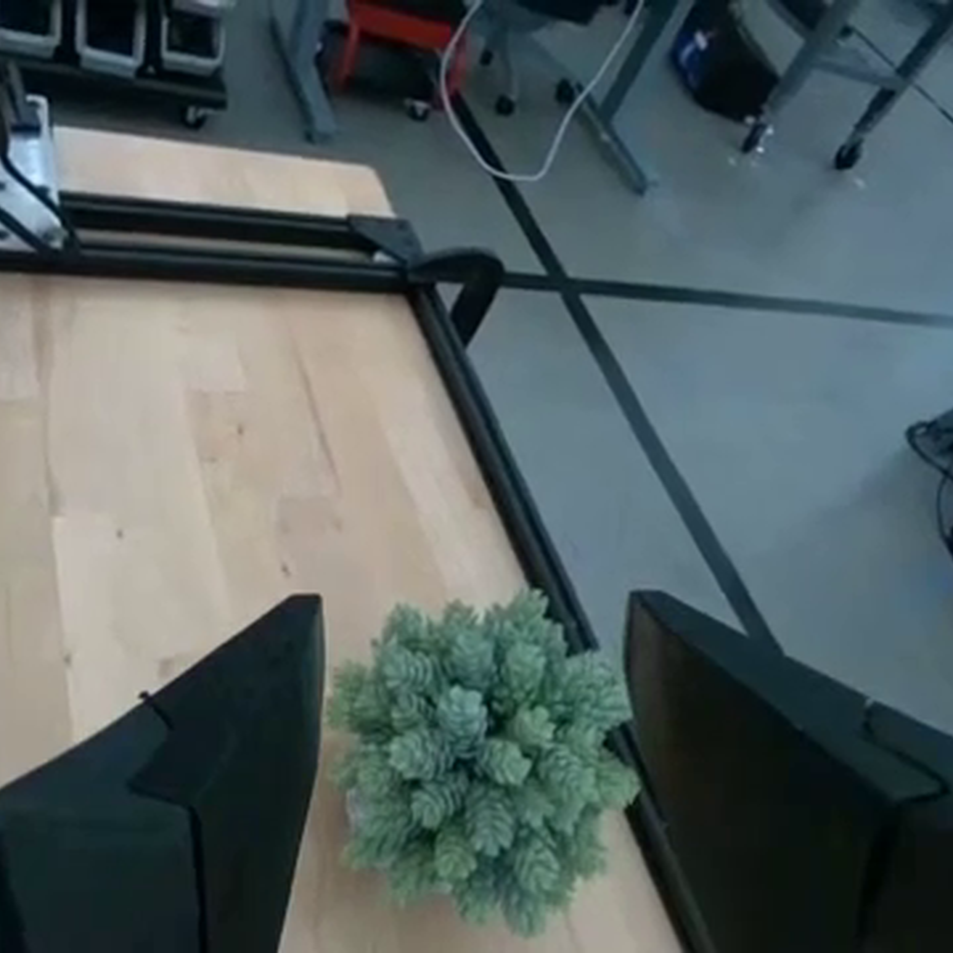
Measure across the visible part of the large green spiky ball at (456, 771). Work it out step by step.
True size ≈ 12.3 cm
Opposite edges: (339, 784), (613, 754)
Apparent size = √((613 - 339)² + (784 - 754)²) = 276 px
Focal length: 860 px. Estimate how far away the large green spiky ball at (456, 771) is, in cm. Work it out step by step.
Distance = focal length × true size / apparent size = 860 × 12.3 / 276 = 38.3 cm
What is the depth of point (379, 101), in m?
2.685
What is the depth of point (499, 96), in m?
2.962
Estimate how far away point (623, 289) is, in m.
2.490
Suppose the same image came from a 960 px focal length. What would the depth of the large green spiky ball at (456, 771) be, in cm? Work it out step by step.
Distance = focal length × true size / apparent size = 960 × 12.3 / 276 = 42.8 cm
